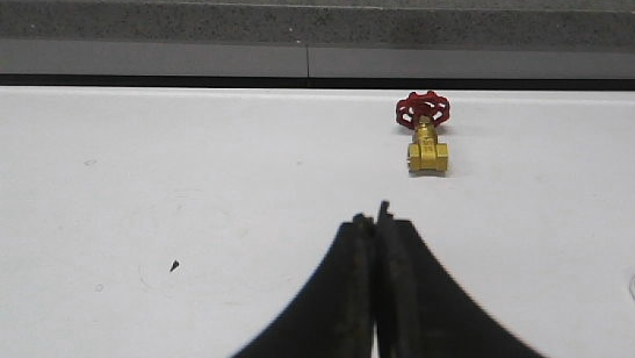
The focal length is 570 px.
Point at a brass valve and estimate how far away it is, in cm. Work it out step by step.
Position in the image: (421, 112)
Endpoints: (423, 94), (423, 170)
Apparent size = 170 - 94 = 76 px
Real size ≈ 7.2 cm
Depth = focal length · real size / apparent size = 570 · 7.2 / 76 = 54.0 cm
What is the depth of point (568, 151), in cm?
53.1
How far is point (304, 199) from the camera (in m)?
0.477
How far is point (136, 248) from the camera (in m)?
0.434
